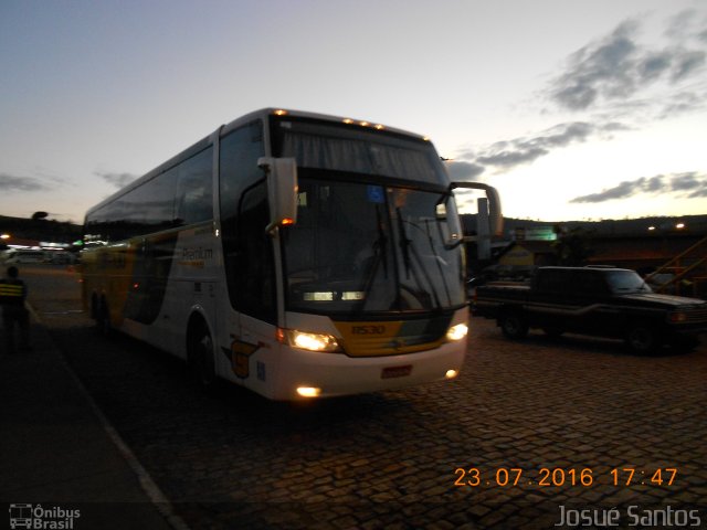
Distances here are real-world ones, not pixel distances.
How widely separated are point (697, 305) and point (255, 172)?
994 cm

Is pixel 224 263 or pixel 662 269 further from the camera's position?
pixel 662 269

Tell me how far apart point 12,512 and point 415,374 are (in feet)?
12.5

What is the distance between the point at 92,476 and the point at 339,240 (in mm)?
3169

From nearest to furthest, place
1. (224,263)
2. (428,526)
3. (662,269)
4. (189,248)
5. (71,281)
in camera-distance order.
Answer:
1. (428,526)
2. (224,263)
3. (189,248)
4. (662,269)
5. (71,281)

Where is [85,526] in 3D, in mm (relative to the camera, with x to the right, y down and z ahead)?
(-1916, 1869, 3699)

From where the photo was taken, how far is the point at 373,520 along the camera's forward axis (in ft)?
12.6

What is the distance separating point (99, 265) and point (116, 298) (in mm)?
2266

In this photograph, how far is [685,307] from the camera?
10.6 meters

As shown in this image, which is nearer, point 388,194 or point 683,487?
point 683,487

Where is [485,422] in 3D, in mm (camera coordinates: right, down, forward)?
(1582, 1887, 6199)

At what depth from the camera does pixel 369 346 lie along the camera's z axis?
212 inches

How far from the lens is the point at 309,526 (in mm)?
3785

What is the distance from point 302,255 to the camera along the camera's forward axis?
536cm

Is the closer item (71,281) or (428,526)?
(428,526)

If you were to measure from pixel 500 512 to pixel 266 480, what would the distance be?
2.00 meters

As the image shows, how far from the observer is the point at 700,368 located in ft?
31.2

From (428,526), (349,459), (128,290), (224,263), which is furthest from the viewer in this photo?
(128,290)

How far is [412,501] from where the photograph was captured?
13.6 feet

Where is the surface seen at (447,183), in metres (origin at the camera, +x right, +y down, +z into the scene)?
(1.20, -1.03, 6.58)

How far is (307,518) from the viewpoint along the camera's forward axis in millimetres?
3896

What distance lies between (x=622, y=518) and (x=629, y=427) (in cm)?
235

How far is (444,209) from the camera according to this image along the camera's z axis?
6.38m
